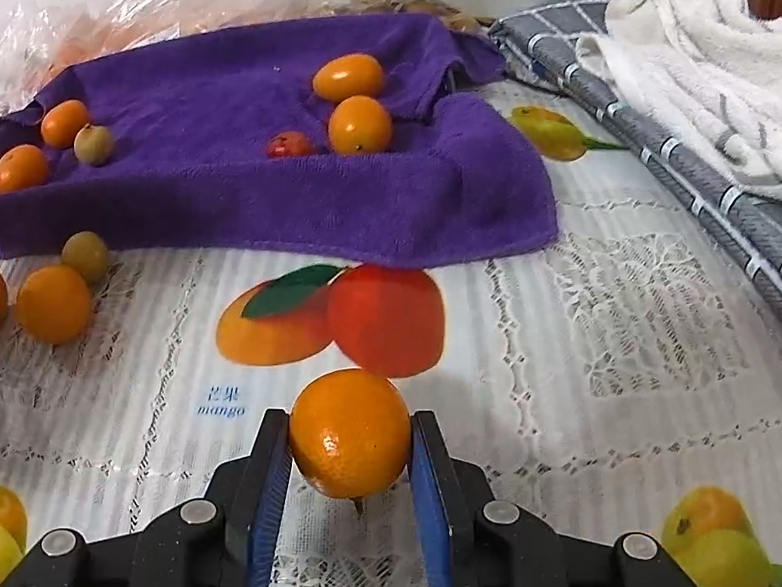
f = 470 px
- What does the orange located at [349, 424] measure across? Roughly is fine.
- around 29 mm
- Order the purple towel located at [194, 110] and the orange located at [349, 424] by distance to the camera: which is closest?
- the orange
